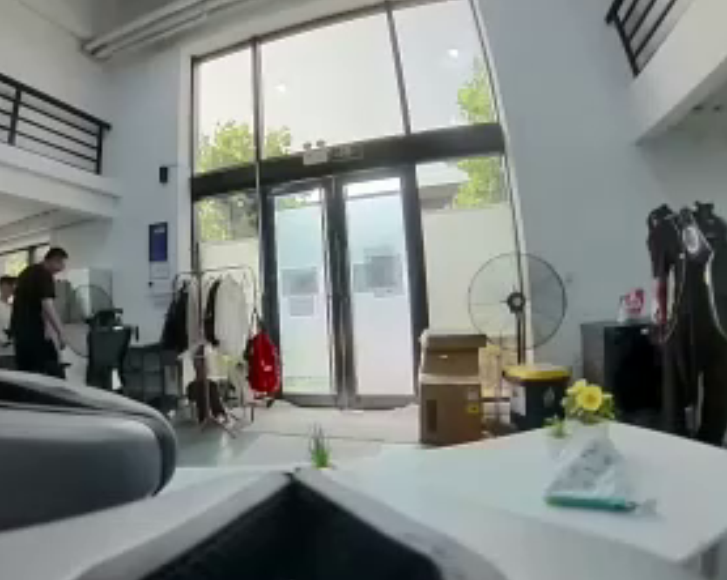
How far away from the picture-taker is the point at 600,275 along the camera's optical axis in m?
3.205

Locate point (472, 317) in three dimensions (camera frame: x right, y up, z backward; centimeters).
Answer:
(92.3, -23.3, -336.5)

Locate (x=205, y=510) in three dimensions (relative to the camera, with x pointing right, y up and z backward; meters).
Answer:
(-0.036, -0.054, -0.082)

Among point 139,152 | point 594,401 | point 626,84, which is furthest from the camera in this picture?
point 139,152

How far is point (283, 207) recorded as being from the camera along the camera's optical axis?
4111 millimetres

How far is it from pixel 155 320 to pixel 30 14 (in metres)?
3.890

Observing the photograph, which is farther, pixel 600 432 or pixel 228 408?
pixel 228 408

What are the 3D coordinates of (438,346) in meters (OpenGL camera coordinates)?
(0.620, -0.463, -3.283)

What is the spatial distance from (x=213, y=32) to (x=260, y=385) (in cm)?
408.0

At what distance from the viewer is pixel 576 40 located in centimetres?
323.9

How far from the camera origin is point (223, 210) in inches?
165.17

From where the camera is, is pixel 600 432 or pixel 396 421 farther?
pixel 396 421

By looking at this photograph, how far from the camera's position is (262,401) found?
3.847 metres

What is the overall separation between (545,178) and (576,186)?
0.280 m

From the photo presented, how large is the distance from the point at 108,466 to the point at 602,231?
150.67 inches

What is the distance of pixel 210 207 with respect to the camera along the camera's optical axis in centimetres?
422.4

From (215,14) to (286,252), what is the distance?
298.2 centimetres

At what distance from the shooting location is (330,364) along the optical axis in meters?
3.950

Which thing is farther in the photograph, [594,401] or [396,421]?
[396,421]

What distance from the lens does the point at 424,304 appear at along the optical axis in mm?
3770

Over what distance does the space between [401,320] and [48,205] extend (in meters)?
3.974

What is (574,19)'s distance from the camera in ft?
10.615

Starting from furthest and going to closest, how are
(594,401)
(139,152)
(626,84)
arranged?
(139,152) → (626,84) → (594,401)
